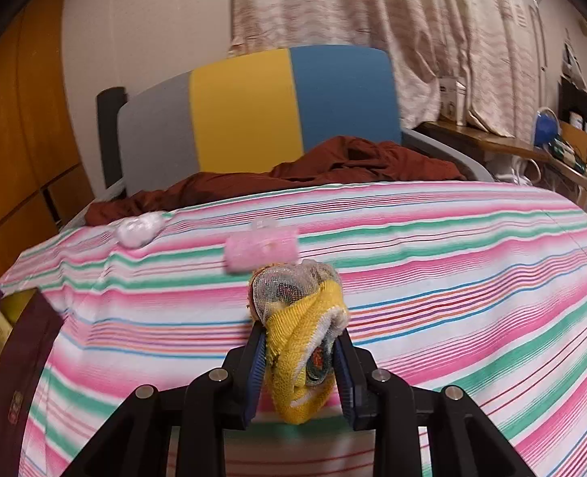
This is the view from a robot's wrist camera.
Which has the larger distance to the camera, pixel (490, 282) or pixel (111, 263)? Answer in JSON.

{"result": "pixel (111, 263)"}

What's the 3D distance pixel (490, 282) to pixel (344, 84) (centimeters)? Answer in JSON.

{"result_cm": 82.6}

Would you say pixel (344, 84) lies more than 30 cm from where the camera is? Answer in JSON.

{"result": true}

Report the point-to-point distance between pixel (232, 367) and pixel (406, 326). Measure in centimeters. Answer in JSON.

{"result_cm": 12.8}

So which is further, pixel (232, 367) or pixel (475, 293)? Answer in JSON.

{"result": "pixel (475, 293)"}

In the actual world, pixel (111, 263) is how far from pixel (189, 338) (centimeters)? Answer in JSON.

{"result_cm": 18.4}

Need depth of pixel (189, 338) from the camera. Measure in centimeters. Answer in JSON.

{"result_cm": 16.2}

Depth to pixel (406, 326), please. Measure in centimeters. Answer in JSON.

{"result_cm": 15.3}

